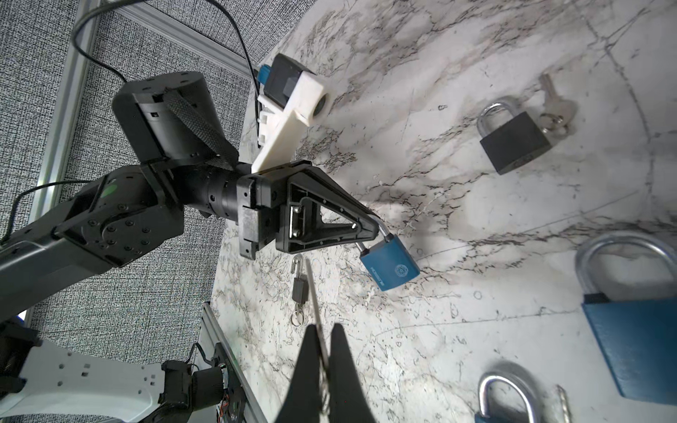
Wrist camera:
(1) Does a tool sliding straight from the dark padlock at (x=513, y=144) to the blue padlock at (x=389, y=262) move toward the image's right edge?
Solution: No.
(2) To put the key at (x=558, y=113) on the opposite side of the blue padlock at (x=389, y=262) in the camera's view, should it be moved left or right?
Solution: Left.
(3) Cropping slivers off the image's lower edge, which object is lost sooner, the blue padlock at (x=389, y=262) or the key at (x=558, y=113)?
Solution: The blue padlock.
